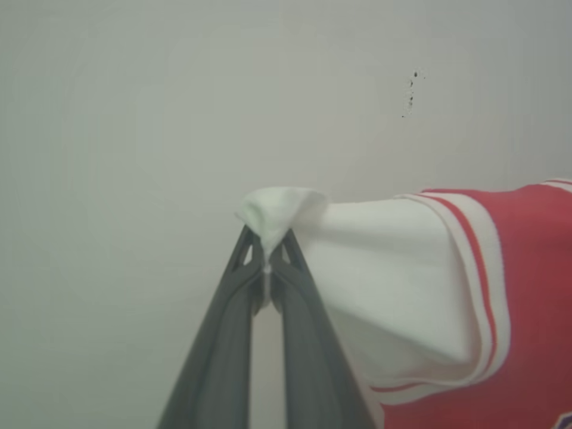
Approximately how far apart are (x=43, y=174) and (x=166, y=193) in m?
0.147

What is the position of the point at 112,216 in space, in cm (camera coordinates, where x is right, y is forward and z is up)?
(-23.2, 38.0, -0.3)

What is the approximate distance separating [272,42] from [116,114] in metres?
0.233

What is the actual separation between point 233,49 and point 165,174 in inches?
7.62

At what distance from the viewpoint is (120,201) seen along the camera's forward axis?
38.0 centimetres

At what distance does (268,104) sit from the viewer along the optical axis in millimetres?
416

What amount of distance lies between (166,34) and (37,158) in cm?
22.4

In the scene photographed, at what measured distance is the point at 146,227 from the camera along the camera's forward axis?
39.9 centimetres

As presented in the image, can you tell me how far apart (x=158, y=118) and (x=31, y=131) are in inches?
5.87

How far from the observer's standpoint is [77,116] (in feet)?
1.139

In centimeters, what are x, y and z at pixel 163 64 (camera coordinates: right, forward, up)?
(-15.9, 36.3, 19.4)

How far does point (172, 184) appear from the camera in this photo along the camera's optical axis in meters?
0.400

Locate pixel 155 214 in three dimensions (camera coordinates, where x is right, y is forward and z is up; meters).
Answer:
(-0.182, 0.401, 0.001)

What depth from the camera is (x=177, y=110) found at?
0.381 m

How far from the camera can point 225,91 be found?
1.280 ft

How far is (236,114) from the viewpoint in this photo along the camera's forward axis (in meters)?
0.403

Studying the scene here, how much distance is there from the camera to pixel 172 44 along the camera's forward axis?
14.22 inches

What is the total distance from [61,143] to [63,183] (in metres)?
0.049
